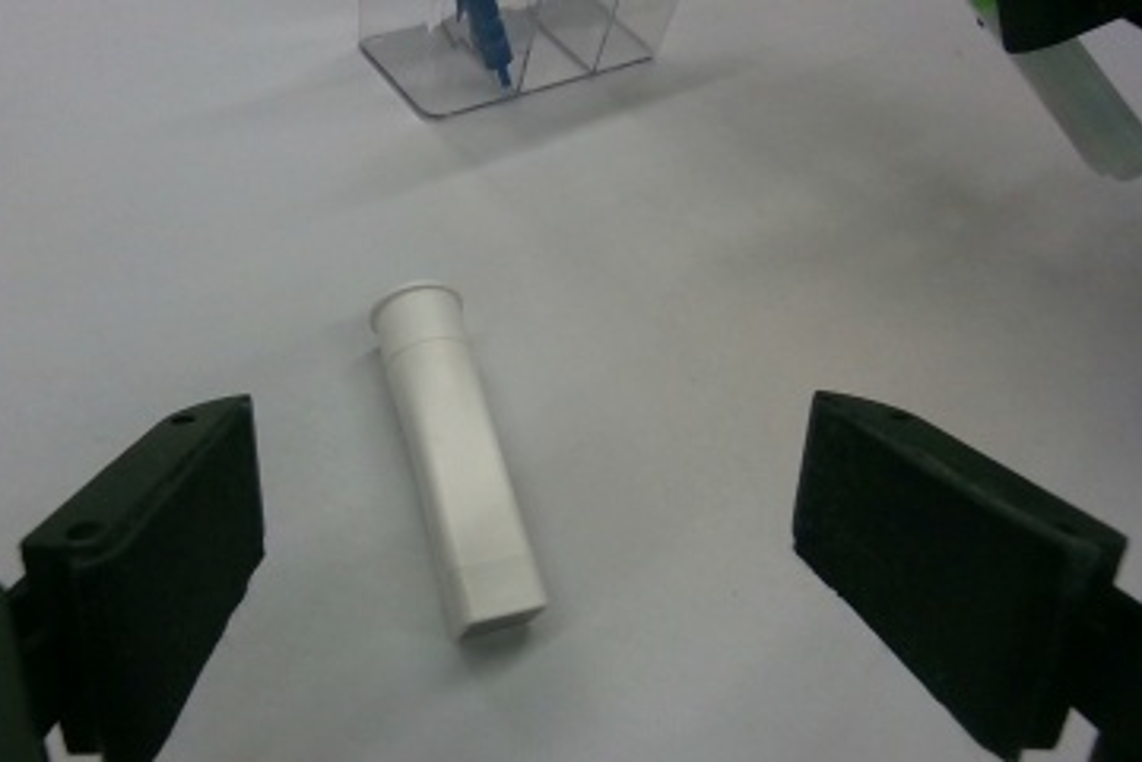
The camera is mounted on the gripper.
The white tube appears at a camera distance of 16.6 cm.
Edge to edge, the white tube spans 2.2 cm.
